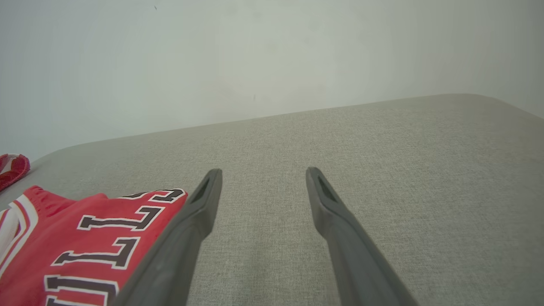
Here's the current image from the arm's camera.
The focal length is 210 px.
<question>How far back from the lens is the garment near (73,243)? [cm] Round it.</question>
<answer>Roughly 16cm</answer>
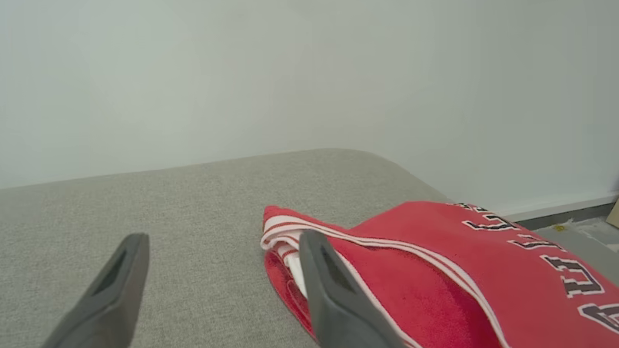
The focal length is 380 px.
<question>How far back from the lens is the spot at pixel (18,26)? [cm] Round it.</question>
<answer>Roughly 42cm</answer>
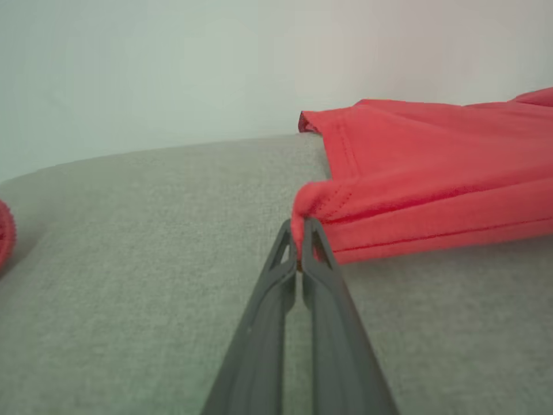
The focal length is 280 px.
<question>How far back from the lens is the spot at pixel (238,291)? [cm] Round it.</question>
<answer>Roughly 12cm</answer>
